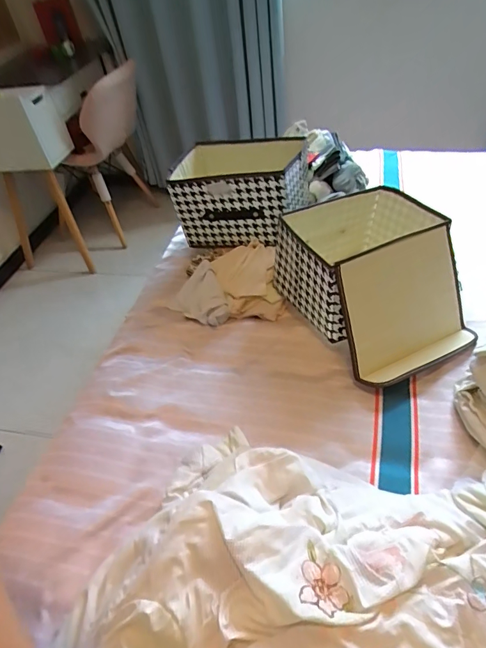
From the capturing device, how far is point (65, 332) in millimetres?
1658

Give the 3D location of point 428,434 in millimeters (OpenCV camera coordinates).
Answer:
(285, 170, 644)

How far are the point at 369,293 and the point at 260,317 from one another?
0.23 meters

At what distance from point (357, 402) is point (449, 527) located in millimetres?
240

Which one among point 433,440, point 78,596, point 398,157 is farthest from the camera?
point 398,157

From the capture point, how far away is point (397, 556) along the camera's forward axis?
445mm

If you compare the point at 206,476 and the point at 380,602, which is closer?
the point at 380,602

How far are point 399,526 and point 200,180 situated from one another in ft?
2.24

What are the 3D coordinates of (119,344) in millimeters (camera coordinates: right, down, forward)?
(-249, 42, 840)

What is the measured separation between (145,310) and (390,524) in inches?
24.89

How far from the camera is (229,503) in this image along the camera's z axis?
1.624 feet

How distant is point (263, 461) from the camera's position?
57.3 cm

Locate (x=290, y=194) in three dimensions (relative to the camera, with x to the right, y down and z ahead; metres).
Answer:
(0.094, -0.258, 0.832)

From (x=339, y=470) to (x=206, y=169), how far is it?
74.3cm

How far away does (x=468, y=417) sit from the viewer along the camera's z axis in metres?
0.62

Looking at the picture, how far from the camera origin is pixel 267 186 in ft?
2.63

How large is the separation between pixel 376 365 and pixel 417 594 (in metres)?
0.36

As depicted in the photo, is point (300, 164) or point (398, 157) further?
point (398, 157)

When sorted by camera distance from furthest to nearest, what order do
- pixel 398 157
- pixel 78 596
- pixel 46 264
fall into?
pixel 46 264
pixel 398 157
pixel 78 596

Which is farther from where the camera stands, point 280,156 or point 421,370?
point 280,156

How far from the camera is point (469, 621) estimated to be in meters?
0.41

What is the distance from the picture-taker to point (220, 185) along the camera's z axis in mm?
830

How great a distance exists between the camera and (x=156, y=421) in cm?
71.2
